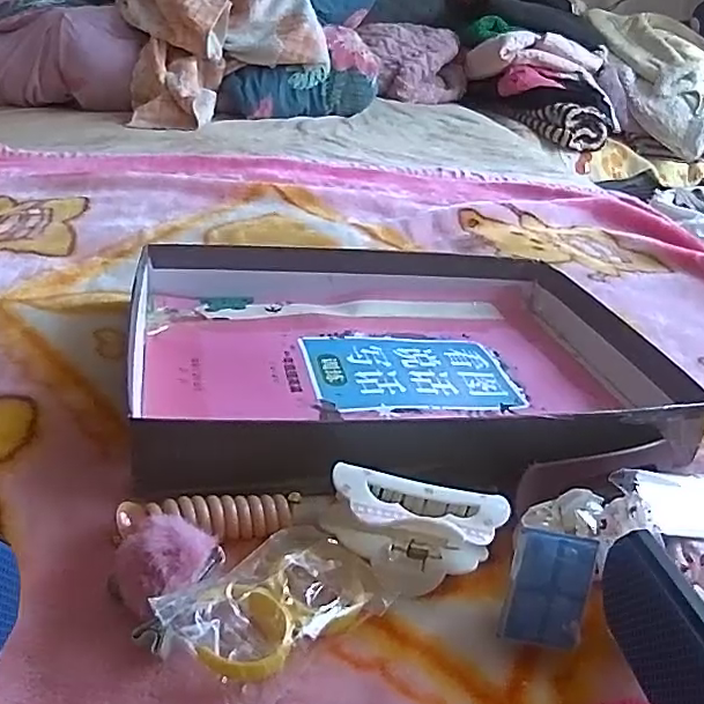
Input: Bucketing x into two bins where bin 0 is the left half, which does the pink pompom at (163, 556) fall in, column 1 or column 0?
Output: Column 0
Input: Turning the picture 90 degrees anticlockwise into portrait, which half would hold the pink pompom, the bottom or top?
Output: Bottom
